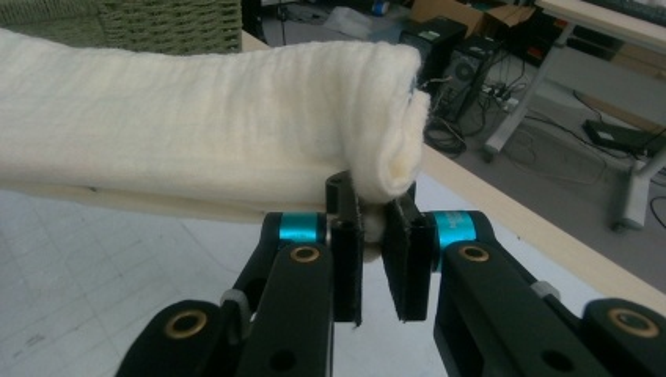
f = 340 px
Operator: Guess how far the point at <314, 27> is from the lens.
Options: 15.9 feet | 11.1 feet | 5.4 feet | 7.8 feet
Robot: 7.8 feet
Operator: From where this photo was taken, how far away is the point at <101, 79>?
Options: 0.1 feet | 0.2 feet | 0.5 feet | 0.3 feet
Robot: 0.5 feet
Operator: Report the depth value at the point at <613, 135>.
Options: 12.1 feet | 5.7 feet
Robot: 5.7 feet
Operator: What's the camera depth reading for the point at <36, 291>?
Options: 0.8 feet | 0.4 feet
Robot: 0.8 feet
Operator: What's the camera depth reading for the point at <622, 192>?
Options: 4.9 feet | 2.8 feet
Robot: 4.9 feet
